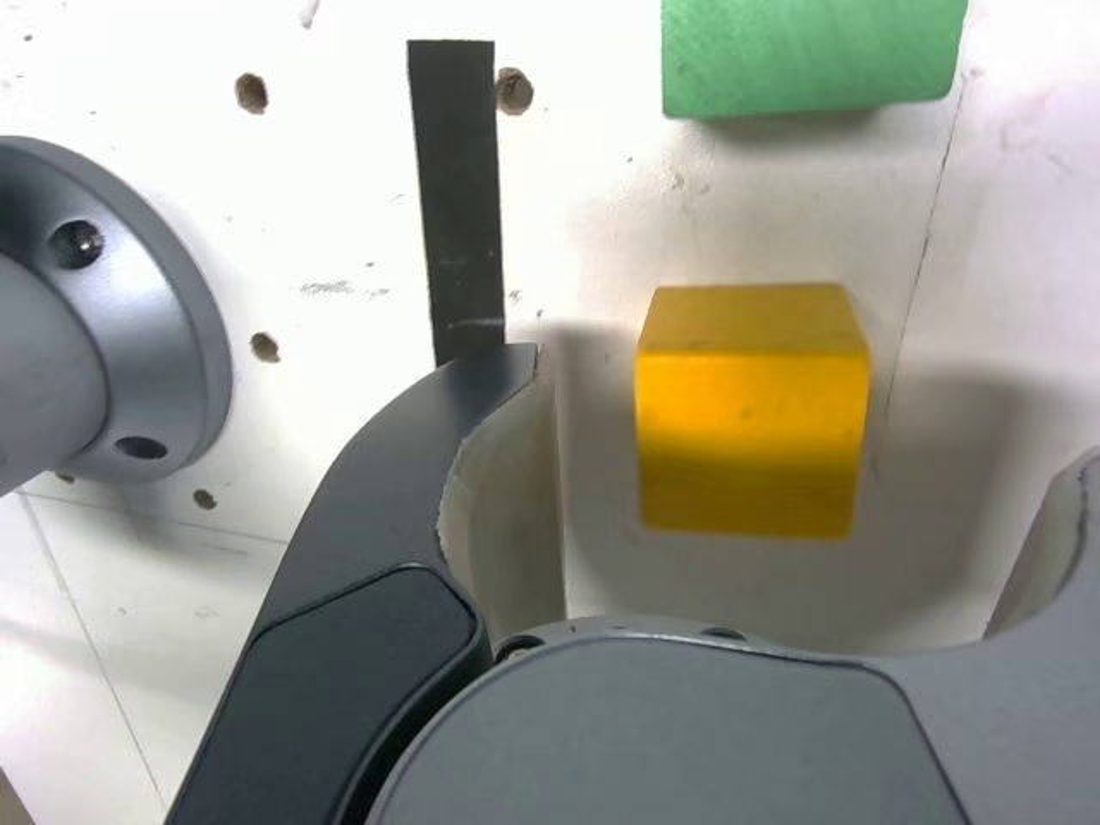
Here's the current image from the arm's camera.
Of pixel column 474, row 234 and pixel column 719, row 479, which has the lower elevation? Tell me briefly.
It's pixel column 474, row 234.
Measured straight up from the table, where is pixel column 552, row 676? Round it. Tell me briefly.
Its height is 11 cm.
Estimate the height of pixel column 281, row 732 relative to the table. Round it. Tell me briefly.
Its height is 12 cm.
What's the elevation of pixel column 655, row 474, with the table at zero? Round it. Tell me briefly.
Its height is 4 cm.
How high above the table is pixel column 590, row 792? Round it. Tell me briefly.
It's 12 cm up.
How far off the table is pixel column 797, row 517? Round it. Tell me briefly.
Its height is 4 cm.
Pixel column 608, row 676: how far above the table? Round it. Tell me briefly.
Its height is 11 cm.
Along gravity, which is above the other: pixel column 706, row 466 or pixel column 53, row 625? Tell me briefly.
Pixel column 706, row 466 is higher.
